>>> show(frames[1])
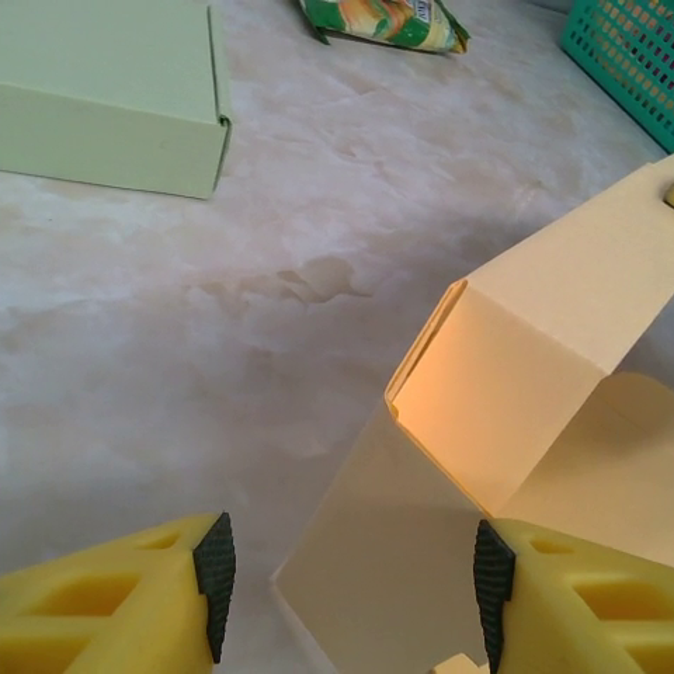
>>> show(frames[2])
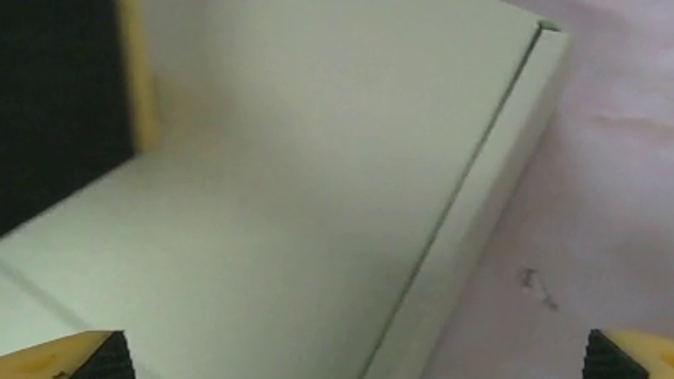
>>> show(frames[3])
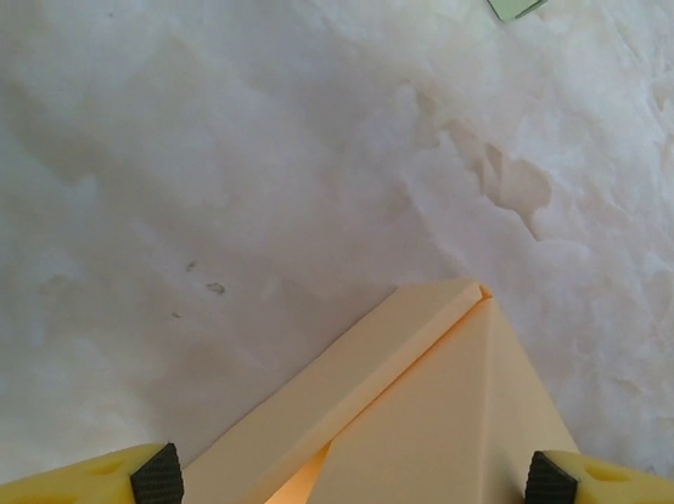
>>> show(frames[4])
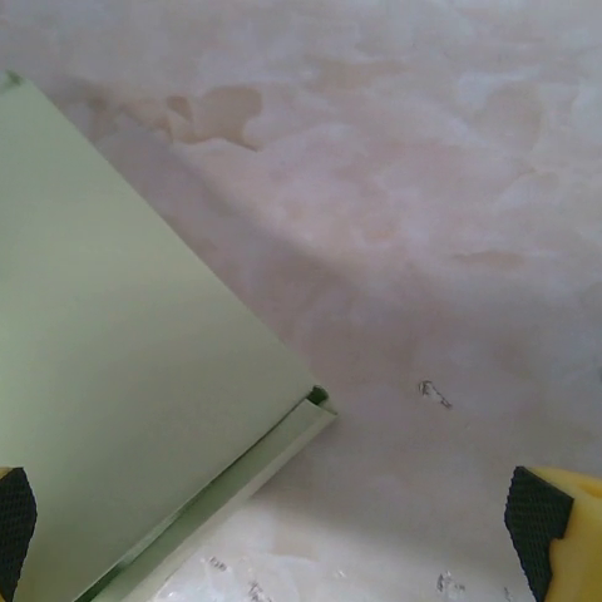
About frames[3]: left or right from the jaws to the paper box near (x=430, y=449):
Right.
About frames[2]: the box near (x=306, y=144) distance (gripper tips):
2.1 inches.
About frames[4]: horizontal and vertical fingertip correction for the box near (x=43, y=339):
2.5 inches to the left and 0.2 inches up.
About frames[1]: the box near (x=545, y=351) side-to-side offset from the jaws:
1.6 inches to the right.
